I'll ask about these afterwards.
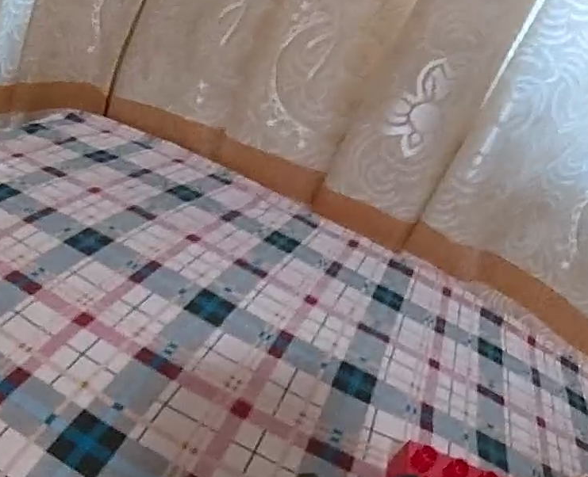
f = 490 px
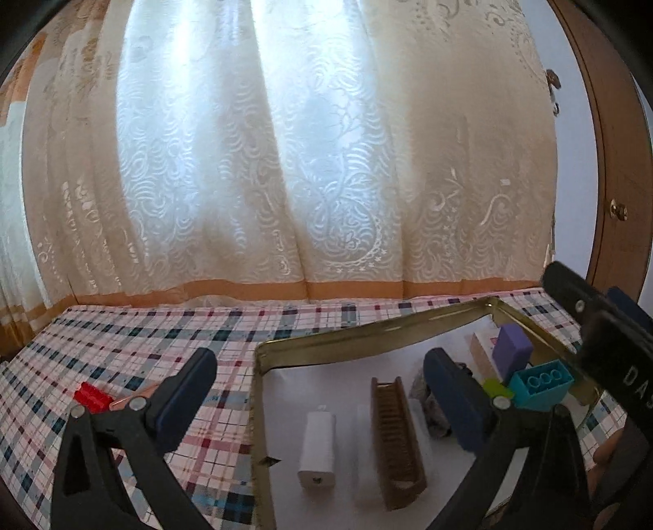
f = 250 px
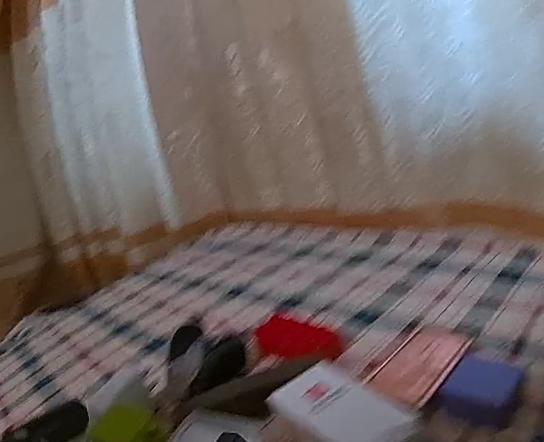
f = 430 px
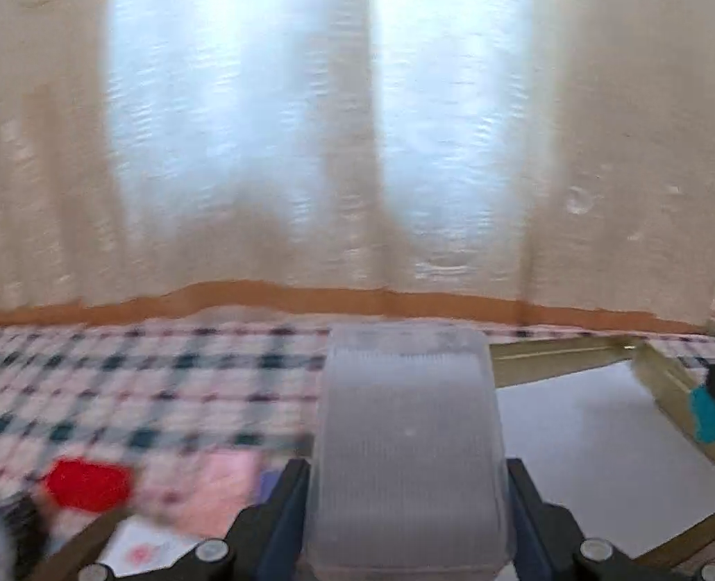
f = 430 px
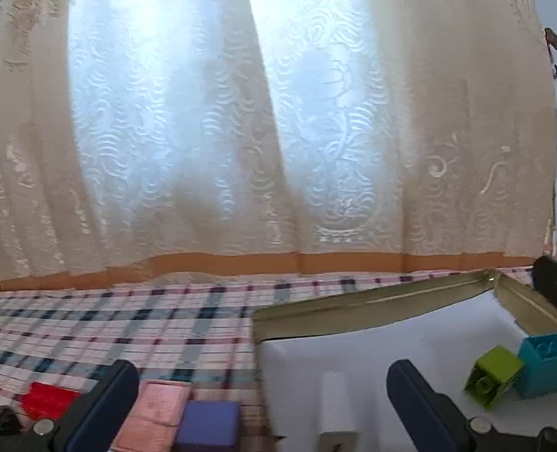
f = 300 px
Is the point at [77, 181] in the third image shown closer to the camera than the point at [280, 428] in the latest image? nope
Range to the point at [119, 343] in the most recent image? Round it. 27 cm
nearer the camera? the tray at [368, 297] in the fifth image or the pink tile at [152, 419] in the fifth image the pink tile
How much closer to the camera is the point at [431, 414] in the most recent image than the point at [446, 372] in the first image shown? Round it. 21 cm
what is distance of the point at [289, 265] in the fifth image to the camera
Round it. 40 cm
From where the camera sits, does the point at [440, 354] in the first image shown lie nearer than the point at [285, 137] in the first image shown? yep
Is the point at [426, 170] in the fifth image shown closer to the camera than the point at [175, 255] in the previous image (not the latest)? yep
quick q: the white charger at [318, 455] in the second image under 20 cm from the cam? yep
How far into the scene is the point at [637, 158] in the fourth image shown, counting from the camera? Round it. 36 cm
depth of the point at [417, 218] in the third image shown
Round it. 48 cm
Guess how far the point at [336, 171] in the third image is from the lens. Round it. 55 cm
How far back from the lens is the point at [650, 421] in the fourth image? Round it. 29 cm
